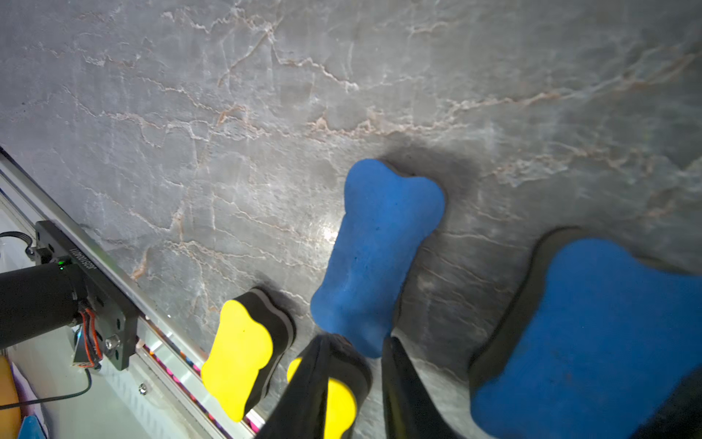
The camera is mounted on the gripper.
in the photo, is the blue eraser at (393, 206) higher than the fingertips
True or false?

true

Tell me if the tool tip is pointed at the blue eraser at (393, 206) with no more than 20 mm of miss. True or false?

false

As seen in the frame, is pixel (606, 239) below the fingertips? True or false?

false

